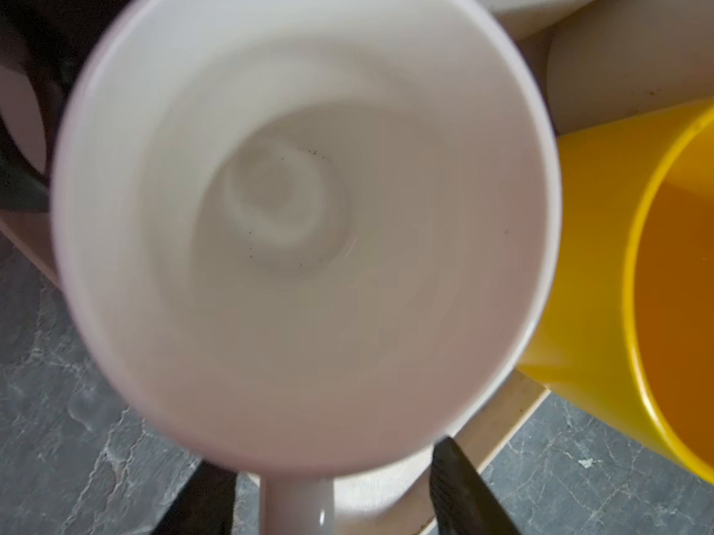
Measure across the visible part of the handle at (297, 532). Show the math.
True size ≈ 1.5 cm
Opposite edges: (259, 532), (334, 532)
Apparent size = 334 - 259 = 75 px
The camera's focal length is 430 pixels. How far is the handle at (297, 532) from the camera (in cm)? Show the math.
Distance from the camera = focal length × true size / apparent size = 430 × 1.5 / 75 = 8.6 cm
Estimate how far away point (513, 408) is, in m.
0.178
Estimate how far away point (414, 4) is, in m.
0.073
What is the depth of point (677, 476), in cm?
20.5
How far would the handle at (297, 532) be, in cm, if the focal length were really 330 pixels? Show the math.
Distance from the camera = focal length × true size / apparent size = 330 × 1.5 / 75 = 6.6 cm
